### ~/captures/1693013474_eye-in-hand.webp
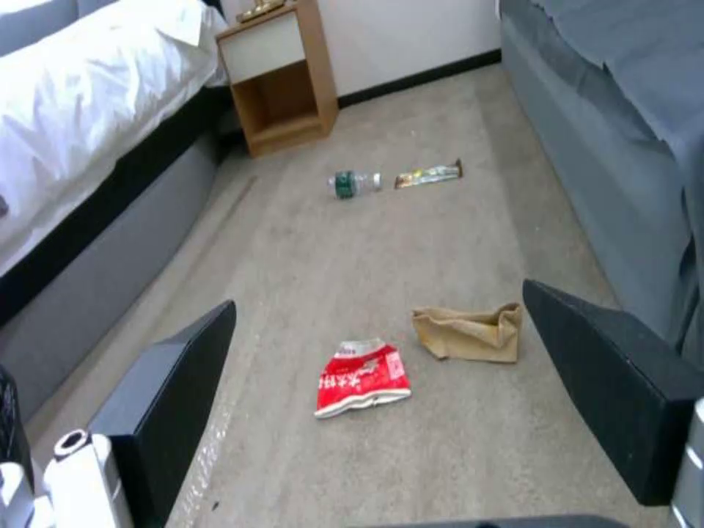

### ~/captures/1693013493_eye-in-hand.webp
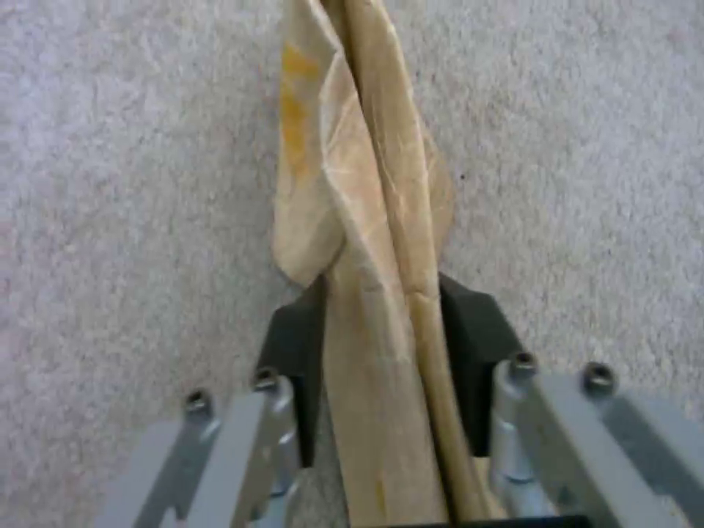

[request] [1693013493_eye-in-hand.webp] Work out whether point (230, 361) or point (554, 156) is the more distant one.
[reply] Point (554, 156)
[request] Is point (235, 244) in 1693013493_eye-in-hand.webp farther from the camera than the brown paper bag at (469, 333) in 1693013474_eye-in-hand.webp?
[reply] Nope
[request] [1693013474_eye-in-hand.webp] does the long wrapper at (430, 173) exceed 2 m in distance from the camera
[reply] Nope
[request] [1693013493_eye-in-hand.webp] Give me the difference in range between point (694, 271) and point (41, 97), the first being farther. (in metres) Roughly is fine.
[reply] Approximately 0.03 m
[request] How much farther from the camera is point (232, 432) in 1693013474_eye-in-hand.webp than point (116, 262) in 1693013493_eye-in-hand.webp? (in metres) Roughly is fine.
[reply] 0.54 m
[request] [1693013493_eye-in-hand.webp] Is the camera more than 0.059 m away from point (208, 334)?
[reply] Yep
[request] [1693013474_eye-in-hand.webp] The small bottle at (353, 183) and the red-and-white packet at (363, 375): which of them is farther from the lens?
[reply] The small bottle
